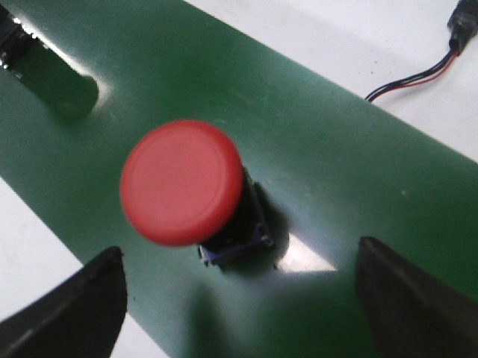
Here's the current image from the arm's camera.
**Is the small black connector located at column 464, row 20 positioned to the left or right of the gripper in this frame?**
right

**What depth would a depth sensor at the camera report for the small black connector located at column 464, row 20?**
24.4 cm

